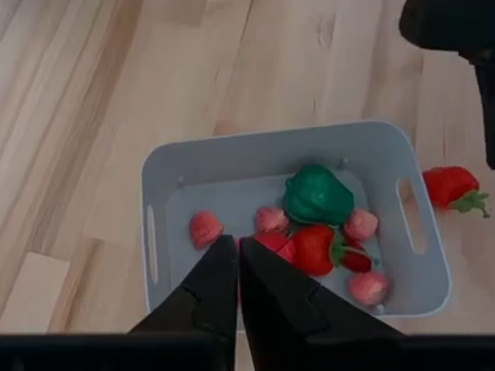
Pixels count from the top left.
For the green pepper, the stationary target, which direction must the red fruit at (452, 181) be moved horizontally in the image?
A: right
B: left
B
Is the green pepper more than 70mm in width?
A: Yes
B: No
B
